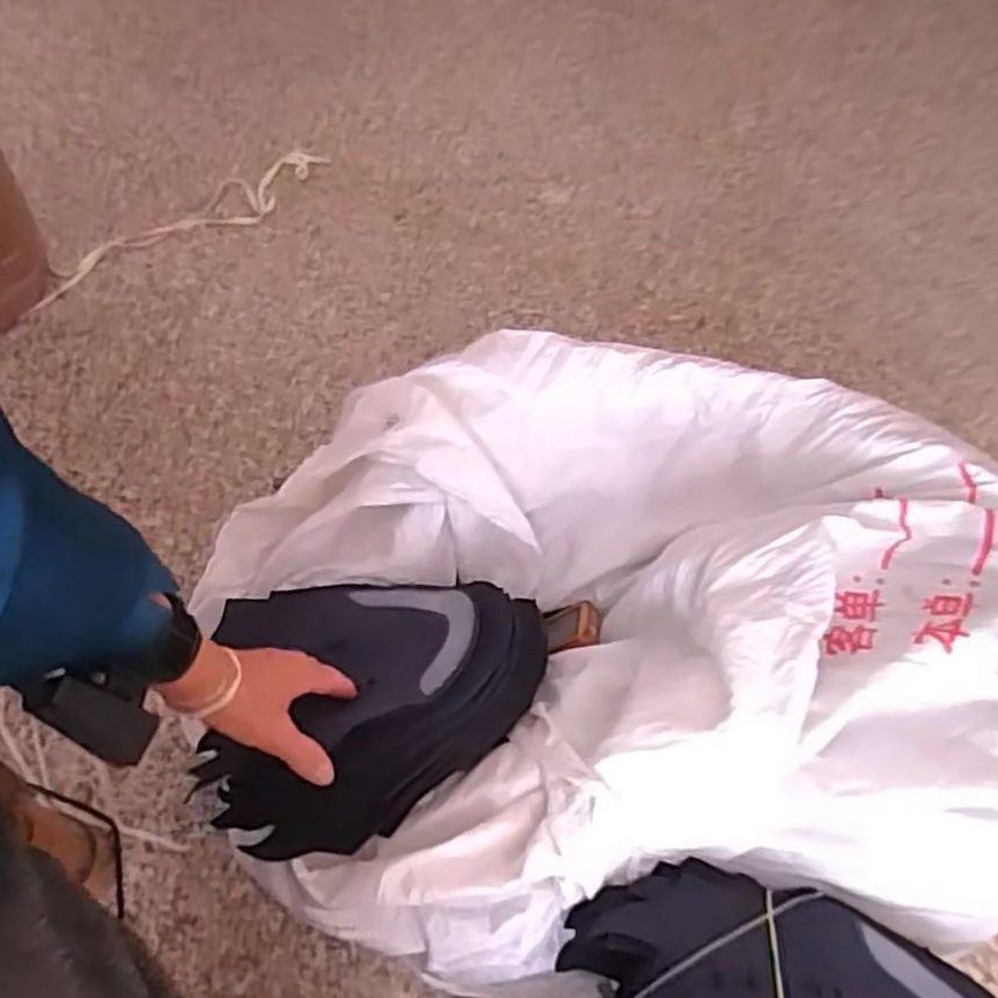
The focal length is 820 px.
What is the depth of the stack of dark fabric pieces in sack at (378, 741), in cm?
63.9
